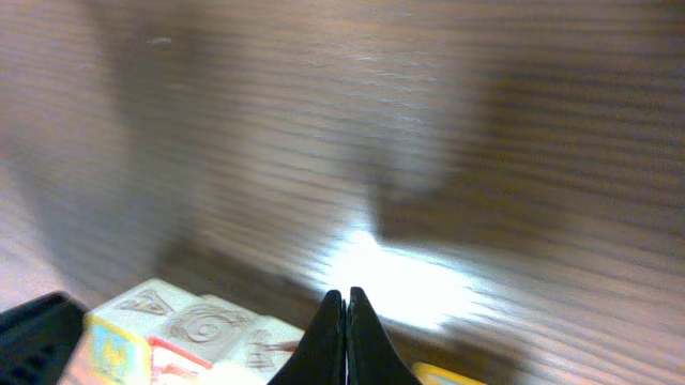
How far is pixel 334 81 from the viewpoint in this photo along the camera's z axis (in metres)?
0.11

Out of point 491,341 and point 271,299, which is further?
point 271,299

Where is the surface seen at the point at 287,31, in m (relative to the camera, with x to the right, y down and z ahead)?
(-0.017, -0.051, 0.111)

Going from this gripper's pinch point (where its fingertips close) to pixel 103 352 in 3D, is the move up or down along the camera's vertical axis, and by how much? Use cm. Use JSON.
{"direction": "down", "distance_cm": 2.7}

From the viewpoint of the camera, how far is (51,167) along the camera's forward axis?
167 millimetres

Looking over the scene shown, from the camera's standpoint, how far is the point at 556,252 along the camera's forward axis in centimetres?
9.7

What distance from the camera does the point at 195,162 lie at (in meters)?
0.14

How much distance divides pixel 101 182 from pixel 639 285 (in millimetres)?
201

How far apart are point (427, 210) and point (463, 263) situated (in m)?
0.02

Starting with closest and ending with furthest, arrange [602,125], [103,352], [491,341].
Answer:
[602,125] → [491,341] → [103,352]

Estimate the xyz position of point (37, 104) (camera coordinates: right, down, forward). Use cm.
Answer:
(-14.1, -4.1, 16.1)

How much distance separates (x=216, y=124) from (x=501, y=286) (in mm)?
111

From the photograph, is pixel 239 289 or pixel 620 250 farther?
pixel 239 289

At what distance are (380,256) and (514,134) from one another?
55 mm

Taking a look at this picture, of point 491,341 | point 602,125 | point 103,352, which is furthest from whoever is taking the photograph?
point 103,352

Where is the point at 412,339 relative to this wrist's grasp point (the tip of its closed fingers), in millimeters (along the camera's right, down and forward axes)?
(25, 16, 24)

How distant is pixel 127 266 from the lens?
16.2cm

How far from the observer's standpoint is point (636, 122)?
8.5cm

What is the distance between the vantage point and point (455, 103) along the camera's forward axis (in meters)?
0.10

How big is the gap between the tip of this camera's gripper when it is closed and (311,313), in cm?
3.9

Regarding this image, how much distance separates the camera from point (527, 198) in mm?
97

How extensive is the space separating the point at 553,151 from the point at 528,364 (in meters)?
0.07

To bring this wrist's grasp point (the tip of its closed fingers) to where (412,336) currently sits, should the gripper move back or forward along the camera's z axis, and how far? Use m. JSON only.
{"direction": "forward", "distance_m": 0.023}

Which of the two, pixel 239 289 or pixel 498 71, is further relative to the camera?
pixel 239 289

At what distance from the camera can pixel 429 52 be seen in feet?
0.32

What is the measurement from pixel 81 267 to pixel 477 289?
7.34 inches

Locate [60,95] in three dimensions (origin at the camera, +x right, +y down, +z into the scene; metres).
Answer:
(-0.125, -0.043, 0.154)
